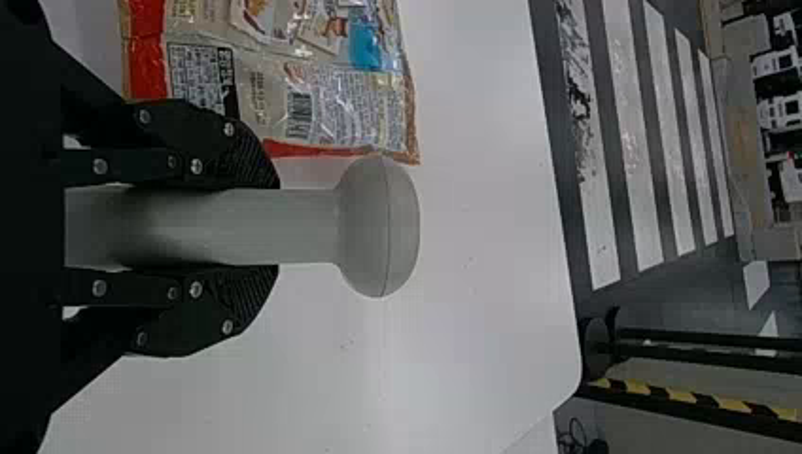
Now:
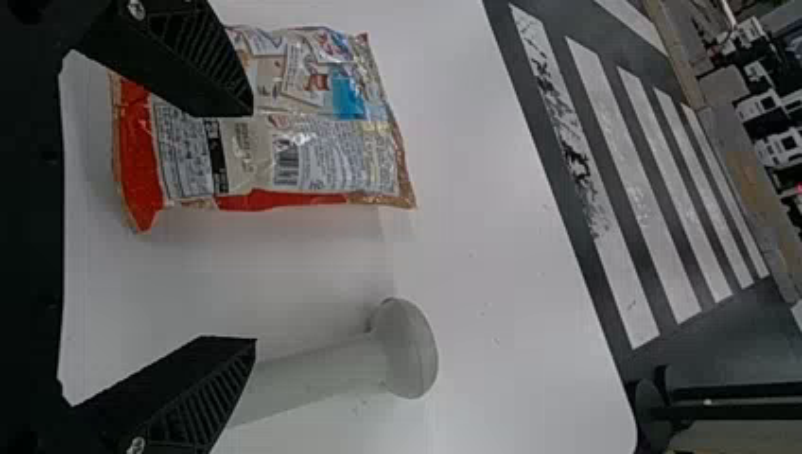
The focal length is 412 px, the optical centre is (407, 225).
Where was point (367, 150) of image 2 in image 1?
[379, 106]
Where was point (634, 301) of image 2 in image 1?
[604, 246]
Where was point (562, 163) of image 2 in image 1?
[564, 101]
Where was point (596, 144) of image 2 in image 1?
[602, 85]
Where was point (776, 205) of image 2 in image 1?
[760, 168]
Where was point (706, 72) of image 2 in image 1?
[733, 19]
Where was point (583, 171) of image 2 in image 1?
[583, 112]
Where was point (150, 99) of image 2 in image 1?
[163, 36]
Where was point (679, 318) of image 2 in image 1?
[642, 266]
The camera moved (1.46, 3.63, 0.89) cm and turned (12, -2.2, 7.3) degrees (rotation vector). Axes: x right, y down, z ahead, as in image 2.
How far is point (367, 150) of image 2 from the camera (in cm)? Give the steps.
Match in image 1: (379, 106)
Lens distortion: small
Without the rotation = (379, 106) rotated by (-12, 2.2, -7.3) degrees = (387, 199)
Shift in y = 199 − 150 = 49 px
Pixels from centre = 199 − 225 = -26 px
Depth = (focal length × move down − pixels from centre × move ahead) ÷ shift = (412 × 3.63 − (-26) × 0.89) ÷ 49 = (1495.56 − (-23.14)) ÷ 49 = 1518.7 ÷ 49 = 31.0 cm
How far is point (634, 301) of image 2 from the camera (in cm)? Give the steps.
Match in image 1: (604, 246)
Lens distortion: small
Without the rotation = (604, 246) rotated by (-12, 2.2, -7.3) degrees = (636, 308)
Shift in y = 308 − 301 = 7 px, too small to triangulate
Estimated depth ≈ 234.3 cm
